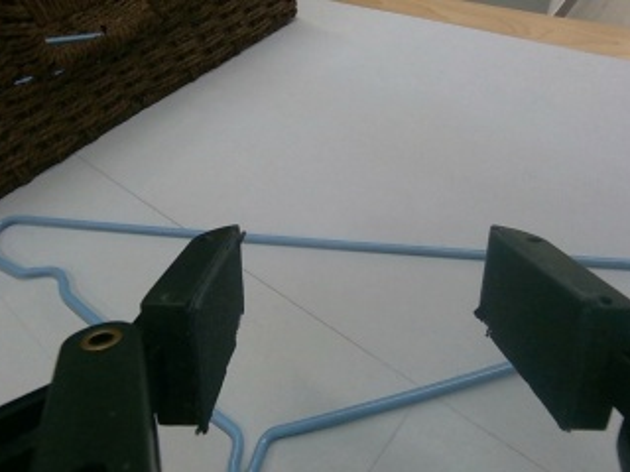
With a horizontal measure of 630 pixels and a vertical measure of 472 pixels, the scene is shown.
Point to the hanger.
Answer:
[361, 242]

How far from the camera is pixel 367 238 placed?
22.9cm

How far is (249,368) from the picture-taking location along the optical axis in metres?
0.190

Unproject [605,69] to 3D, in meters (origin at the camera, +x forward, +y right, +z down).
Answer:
(0.303, 0.210, -0.120)

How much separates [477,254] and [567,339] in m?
0.144

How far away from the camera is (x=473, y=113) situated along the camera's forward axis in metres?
0.288

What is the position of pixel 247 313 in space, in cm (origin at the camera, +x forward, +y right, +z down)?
(20.8, -3.3, 3.8)

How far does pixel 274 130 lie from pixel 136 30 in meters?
0.124

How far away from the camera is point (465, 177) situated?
0.250 meters

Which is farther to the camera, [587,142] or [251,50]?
[251,50]

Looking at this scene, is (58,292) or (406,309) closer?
(406,309)

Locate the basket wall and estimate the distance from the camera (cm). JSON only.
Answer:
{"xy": [56, 89], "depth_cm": 29.0}

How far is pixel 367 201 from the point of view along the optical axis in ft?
0.812

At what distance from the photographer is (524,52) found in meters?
0.332

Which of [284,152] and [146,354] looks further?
[284,152]

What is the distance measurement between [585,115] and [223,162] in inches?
9.42

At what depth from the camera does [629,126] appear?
0.261 meters

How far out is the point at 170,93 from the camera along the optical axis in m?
0.354

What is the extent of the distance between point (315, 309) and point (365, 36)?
0.280 meters
